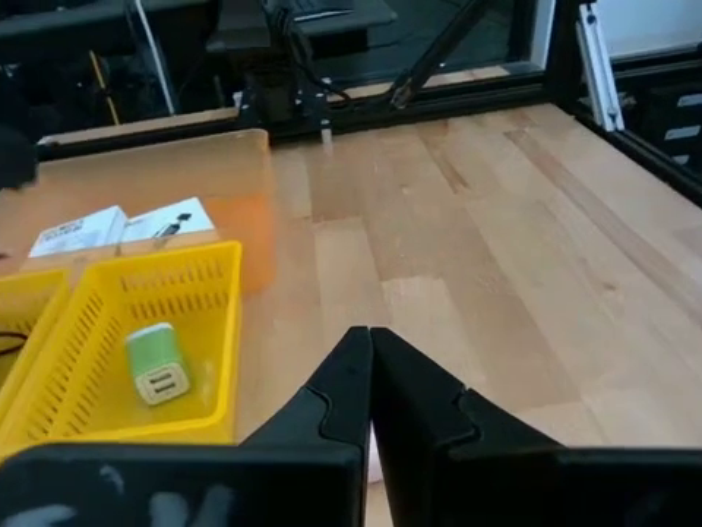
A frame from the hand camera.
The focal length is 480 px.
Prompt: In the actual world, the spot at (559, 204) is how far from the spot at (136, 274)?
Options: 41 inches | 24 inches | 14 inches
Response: 14 inches

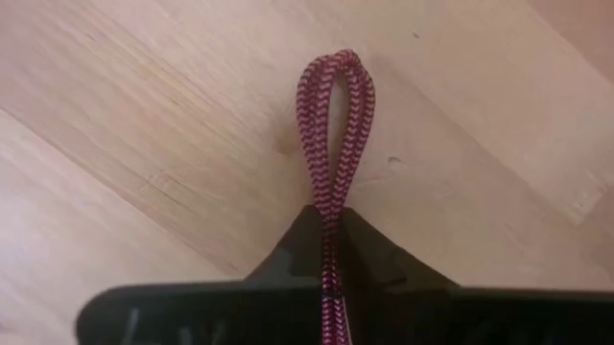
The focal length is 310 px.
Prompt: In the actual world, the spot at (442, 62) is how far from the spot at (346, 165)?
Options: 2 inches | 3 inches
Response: 2 inches

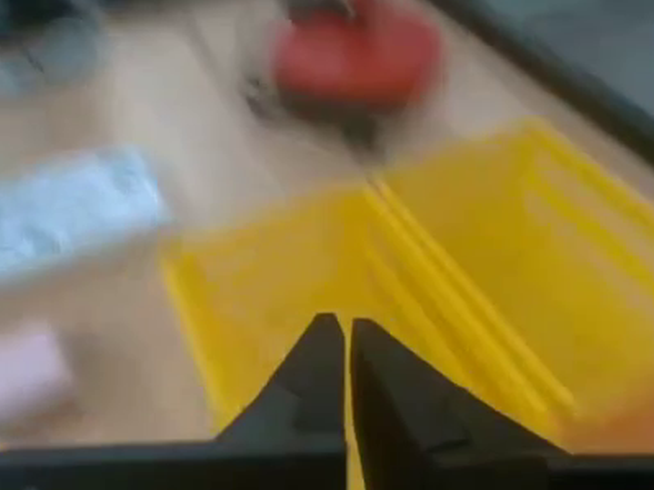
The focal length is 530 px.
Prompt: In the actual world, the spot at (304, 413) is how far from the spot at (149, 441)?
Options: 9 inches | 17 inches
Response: 9 inches

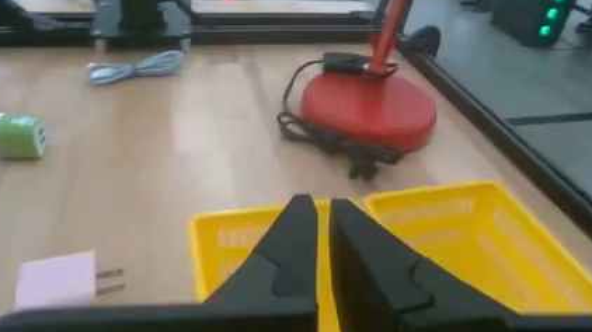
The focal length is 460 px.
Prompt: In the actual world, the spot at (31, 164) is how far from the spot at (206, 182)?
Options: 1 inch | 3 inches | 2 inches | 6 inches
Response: 6 inches

